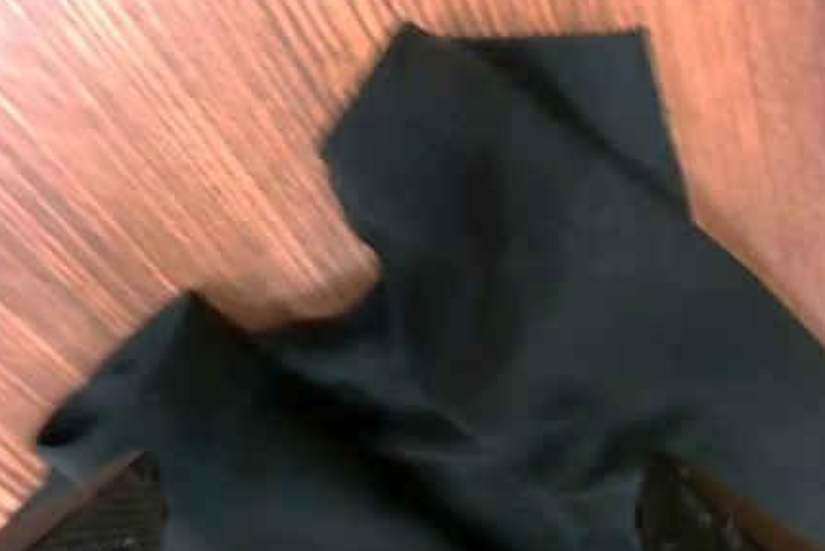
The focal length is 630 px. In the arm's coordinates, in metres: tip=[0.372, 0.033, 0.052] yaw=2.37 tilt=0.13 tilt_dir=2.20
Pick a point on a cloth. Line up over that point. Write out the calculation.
Cloth: at (401, 448)
Where the gripper would land: (369, 278)
Error right in the image ≈ 0.008 m
Error up in the image ≈ -0.054 m
Image right, in the arm's axes = (cos(yaw), sin(yaw)) = (cos(2.37), sin(2.37)) = (-0.717, 0.697)
Image up, in the arm's axes = (-sin(yaw), cos(yaw)) = (-0.697, -0.717)
Move = error right · image right + error up · image up = 0.008 · (-0.717, 0.697) + (-0.054) · (-0.697, -0.717) = (0.032, 0.044) m
Goal = tip + move = (0.372, 0.033) + (0.032, 0.044) = (0.404, 0.077) m
Distance to move = √(0.032² + 0.044²) = 0.054 m
Lined up before moving (within 0.02 m)? 0.054 ≥ 0.02, so no
